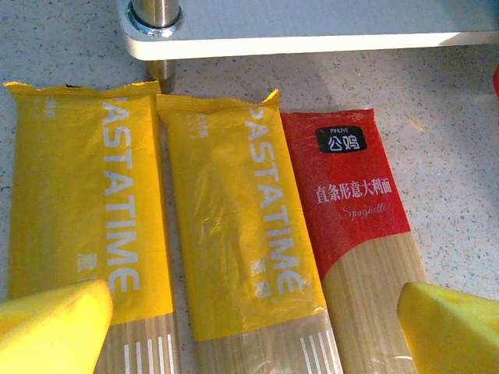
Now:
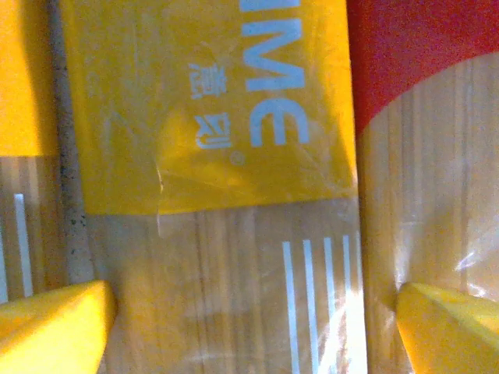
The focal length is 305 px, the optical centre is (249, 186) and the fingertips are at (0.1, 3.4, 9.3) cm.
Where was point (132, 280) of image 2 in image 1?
[229, 373]
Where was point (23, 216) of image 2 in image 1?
[171, 347]
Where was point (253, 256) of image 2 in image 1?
[288, 348]
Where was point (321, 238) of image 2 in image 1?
[316, 333]
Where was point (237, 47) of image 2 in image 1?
[267, 251]
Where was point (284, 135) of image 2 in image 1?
[292, 287]
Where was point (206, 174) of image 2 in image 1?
[261, 309]
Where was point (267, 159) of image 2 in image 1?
[287, 299]
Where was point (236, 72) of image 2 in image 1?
[269, 262]
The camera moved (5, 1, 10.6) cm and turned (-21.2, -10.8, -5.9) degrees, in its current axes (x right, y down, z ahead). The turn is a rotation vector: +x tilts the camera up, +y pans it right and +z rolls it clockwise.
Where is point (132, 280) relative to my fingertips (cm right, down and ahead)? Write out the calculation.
Match in image 1: (229, 373)
Lens distortion: small
With the camera's turn undone = (229, 373) rotated by (21.2, 10.8, 5.9) degrees = (275, 242)
Parallax in x = 275 - 132 = 143 px
Pixels from centre = 275 - 249 = 26 px
Depth = (focal length * move right - pixels from centre * move ahead) / parallax = (305 * 5 - 26 * 10.6) / 143 = (1525 - 275.6) / 143 = 1249.4 / 143 = 8.7 cm
Right of the camera = (x - centre x) * depth / focal length = (132 - 249) * 8.7 / 305 = -3.3 cm
Down from the camera = (y - centre y) * depth / focal length = (280 - 186) * 8.7 / 305 = 2.7 cm
Offset = (right, down, depth) - fingertips = (-3.3, 2.7, 8.7) - (0.1, 3.4, 9.3) = (-3.4, -0.7, -0.6) cm
Would closing now pinch that exact spot? maybe
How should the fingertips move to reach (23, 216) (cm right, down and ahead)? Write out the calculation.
Match in image 1: (171, 347)
Lens distortion: small
With the camera's turn undone = (171, 347) rotated by (21.2, 10.8, 5.9) degrees = (227, 214)
Parallax in x = 227 - 23 = 204 px
Pixels from centre = 227 - 249 = -22 px
Depth = (focal length * move right - pixels from centre * move ahead) / parallax = (305 * 5 - (-22) * 10.6) / 204 = (1525 - (-233.2)) / 204 = 1758.2 / 204 = 8.6 cm
Right of the camera: about -6.5 cm
Down from the camera: about 0.9 cm
Offset = (right, down, depth) - fingertips = (-6.5, 0.9, 8.6) - (0.1, 3.4, 9.3) = (-6.6, -2.5, -0.7) cm
Would closing now pinch that exact spot? no
